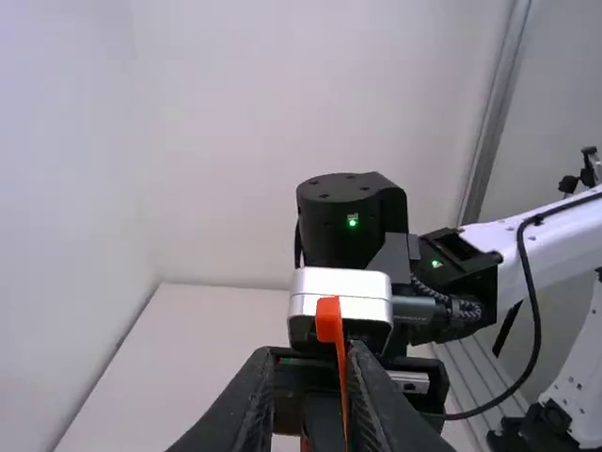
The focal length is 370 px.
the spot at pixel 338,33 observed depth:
76.4 cm
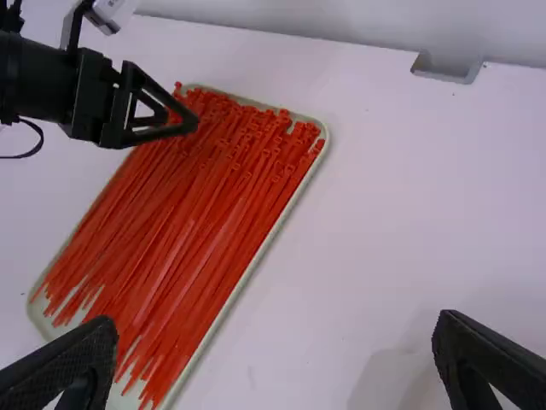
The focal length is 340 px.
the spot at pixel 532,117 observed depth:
29.6 cm
